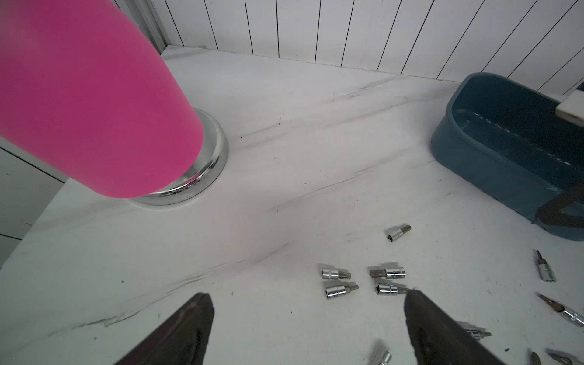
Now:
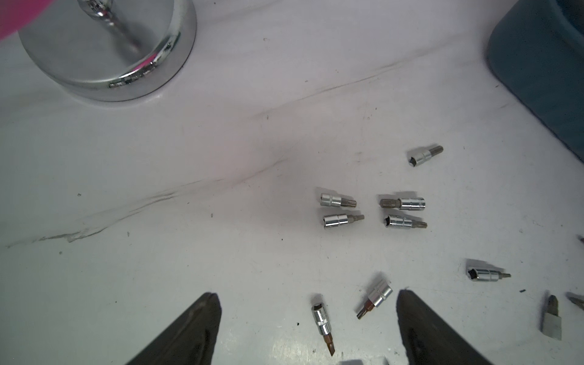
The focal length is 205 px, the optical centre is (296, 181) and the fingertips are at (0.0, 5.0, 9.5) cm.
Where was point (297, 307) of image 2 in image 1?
out of view
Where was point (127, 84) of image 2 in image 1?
[175, 193]
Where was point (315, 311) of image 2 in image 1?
out of view
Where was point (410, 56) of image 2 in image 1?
[376, 163]
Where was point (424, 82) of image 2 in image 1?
[389, 180]
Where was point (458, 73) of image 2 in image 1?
[412, 173]
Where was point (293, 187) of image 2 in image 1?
[298, 265]
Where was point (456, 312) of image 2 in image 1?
out of view
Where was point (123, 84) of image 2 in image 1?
[171, 194]
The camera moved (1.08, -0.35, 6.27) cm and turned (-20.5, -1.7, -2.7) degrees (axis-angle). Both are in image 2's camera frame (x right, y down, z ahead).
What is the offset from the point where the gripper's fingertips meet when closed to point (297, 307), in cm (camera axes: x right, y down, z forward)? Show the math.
In image 1: out of view, so can't triangulate
Depth ≈ 17.6 cm
Right of the camera ≈ 0.0 cm
Down from the camera ≈ 10.2 cm
Offset = (right, down, depth) − fingertips = (0.0, 10.2, 17.6) − (0.0, 5.0, 9.5) = (0.0, 5.2, 8.1) cm
Would the fingertips close on that exact spot? no
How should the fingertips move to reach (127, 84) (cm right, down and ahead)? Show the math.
In image 1: (175, 193)
Lens distortion: small
With the camera's turn undone = (175, 193) rotated by (20.5, 1.7, 2.7) degrees = (179, 112)
Shift in x = 179 − 127 = 52 px
Pixels from centre = 179 − 296 = -117 px
Depth = (focal length × move right − pixels from centre × move ahead) / shift = (205 × 1.08 − (-117) × 6.27) / 52 = (221.4 − (-733.59)) / 52 = 954.99 / 52 = 18.4 cm
Right of the camera ≈ -15.3 cm
Down from the camera ≈ -8.2 cm
Offset = (right, down, depth) − fingertips = (-15.3, -8.2, 18.4) − (0.0, 5.0, 9.5) = (-15.3, -13.2, 8.9) cm
Would the fingertips close on that exact spot? no
